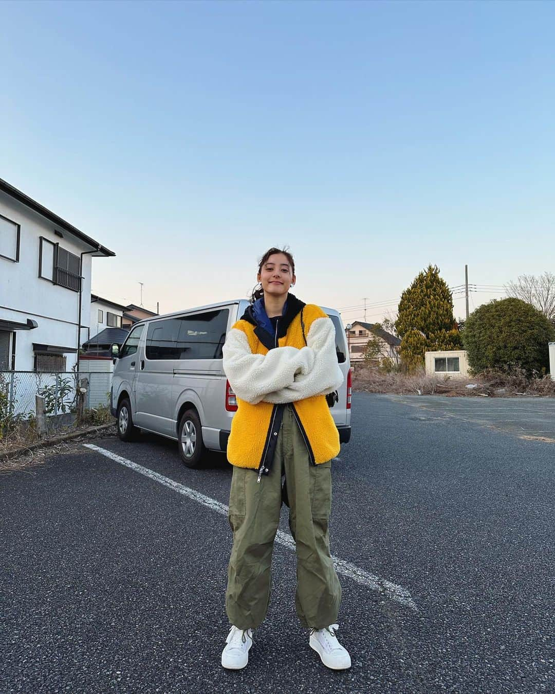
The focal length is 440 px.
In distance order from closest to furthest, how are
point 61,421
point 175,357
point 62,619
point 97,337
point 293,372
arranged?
point 293,372 < point 62,619 < point 175,357 < point 61,421 < point 97,337

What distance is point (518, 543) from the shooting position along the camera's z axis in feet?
10.8

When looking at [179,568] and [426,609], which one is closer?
[426,609]

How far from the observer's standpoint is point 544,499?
14.2ft

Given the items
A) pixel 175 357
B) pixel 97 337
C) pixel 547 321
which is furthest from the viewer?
pixel 97 337

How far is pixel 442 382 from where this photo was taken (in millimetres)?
21406

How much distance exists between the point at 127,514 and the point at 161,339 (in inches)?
123

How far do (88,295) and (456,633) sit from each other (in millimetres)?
14483

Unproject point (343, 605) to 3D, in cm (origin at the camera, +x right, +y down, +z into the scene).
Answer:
(35, 139, 238)

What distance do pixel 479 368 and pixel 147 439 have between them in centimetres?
1874

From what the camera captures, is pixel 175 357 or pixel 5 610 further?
pixel 175 357

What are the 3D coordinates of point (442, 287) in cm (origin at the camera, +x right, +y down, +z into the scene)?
(1136, -406, 3031)

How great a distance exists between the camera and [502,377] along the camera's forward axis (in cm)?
2019

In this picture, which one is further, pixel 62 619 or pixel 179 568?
pixel 179 568

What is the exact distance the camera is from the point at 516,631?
213cm

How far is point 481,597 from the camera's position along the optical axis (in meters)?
2.46

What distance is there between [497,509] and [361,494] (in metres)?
1.25

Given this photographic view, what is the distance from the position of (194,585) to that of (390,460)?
165 inches

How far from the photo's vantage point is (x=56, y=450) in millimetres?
6625

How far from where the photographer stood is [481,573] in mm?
2750

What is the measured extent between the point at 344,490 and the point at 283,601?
2.34 meters

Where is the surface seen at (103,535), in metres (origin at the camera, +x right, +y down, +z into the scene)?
(-1.32, 1.43, 3.34)

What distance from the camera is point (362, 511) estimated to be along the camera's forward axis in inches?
156
